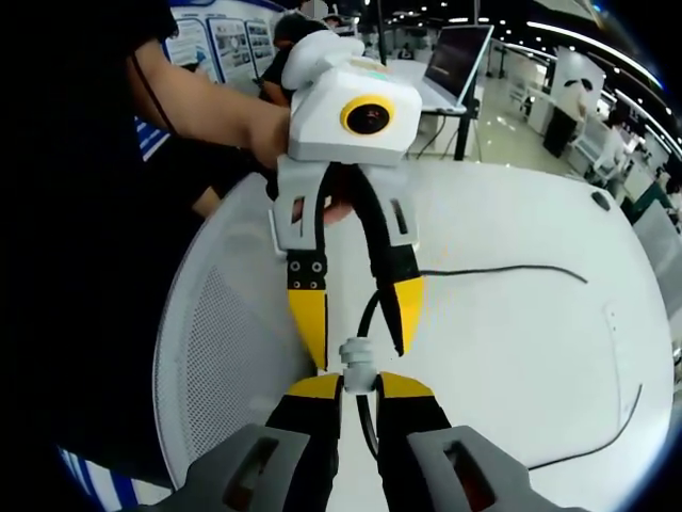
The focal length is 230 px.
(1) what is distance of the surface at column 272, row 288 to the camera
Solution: about 0.289 m
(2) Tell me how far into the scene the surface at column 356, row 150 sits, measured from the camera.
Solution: about 0.124 m
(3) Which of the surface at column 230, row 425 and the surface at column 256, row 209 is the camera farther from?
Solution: the surface at column 256, row 209
